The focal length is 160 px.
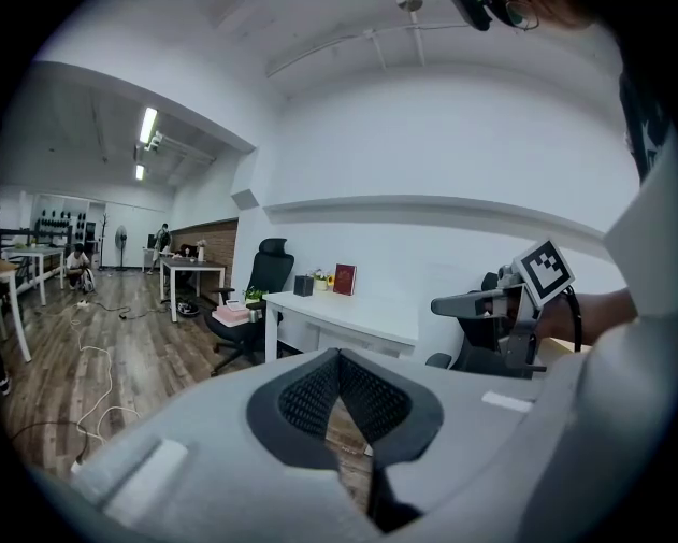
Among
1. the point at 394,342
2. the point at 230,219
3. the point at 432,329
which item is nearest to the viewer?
the point at 394,342

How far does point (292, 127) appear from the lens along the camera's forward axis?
4.665ft

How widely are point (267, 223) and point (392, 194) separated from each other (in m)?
1.297

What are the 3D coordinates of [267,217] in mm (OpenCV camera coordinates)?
(-775, -581, 1615)

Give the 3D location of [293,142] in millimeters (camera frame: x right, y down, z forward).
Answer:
(-467, -1346, 1395)

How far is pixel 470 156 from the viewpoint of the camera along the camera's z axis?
0.767 m

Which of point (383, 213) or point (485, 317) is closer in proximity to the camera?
point (485, 317)

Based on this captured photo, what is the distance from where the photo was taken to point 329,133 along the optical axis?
3.994 ft

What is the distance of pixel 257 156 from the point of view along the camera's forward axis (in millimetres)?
1360

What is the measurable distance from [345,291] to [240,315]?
812 millimetres

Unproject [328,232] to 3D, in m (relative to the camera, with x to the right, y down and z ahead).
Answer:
(-0.093, -0.335, 1.374)

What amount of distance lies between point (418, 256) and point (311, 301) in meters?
0.782

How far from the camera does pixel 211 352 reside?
1217mm

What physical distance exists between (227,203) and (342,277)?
2077 millimetres

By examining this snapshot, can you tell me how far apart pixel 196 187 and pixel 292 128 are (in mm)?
3029

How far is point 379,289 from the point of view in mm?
1177

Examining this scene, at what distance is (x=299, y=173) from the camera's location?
1.337 metres

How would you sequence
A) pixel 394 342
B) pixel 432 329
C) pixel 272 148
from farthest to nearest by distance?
pixel 272 148, pixel 432 329, pixel 394 342

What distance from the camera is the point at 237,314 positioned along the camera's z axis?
3.521 ft

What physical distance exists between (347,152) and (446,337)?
1.584 meters

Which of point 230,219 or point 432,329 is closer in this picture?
point 432,329

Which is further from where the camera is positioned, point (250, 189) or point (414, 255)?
point (250, 189)

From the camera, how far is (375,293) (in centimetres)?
119.2
